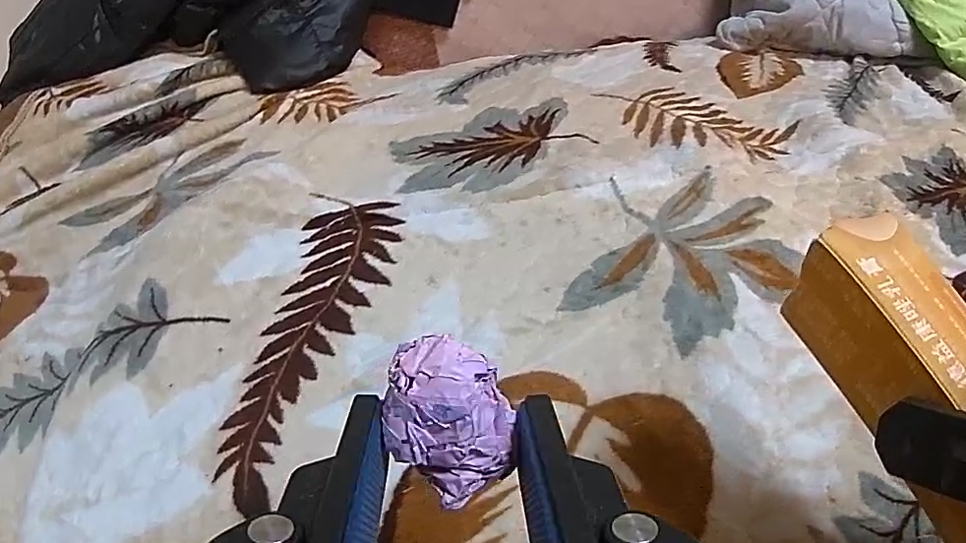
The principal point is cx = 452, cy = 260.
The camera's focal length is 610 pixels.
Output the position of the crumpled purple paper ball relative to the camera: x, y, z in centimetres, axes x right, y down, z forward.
(-0.1, 3.1, 10.6)
